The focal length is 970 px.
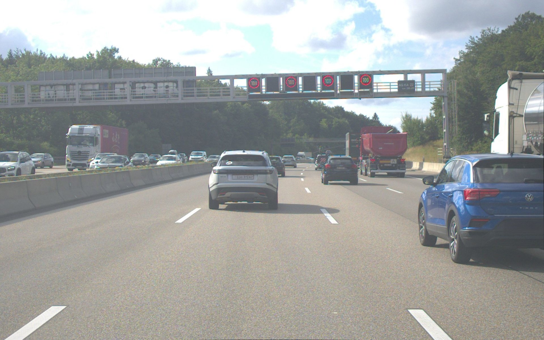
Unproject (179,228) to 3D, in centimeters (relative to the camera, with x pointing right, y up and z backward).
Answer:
(-185, -126, -1982)

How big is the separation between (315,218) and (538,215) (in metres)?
12.0

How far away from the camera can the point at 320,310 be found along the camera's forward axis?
31.6 ft

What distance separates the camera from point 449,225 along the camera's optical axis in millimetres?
14495

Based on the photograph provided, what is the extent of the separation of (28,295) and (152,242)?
253 inches

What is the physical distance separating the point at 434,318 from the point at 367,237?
8761 mm

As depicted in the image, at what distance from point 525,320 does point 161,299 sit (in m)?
3.70

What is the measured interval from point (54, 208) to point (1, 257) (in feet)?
40.9

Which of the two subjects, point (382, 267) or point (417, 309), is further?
point (382, 267)

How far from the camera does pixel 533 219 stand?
11712 millimetres

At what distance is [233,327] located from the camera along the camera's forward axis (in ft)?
28.6

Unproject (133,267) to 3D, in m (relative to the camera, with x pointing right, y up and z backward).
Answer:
(-1.85, -1.36, -13.09)

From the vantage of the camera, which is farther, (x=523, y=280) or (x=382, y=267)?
(x=382, y=267)

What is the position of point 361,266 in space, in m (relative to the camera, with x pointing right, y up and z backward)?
(1.26, -1.37, -13.36)

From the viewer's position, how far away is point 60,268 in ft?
42.5

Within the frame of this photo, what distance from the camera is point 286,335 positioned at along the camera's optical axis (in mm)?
8297

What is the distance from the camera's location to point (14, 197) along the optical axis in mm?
23840

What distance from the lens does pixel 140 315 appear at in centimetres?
931

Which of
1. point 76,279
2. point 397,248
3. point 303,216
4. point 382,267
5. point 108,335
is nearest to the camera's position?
point 108,335

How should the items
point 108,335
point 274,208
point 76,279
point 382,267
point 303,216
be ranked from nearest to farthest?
point 108,335 < point 76,279 < point 382,267 < point 303,216 < point 274,208

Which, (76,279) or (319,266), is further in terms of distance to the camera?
(319,266)

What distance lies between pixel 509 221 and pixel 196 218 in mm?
12184

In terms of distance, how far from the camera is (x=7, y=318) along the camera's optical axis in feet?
29.8
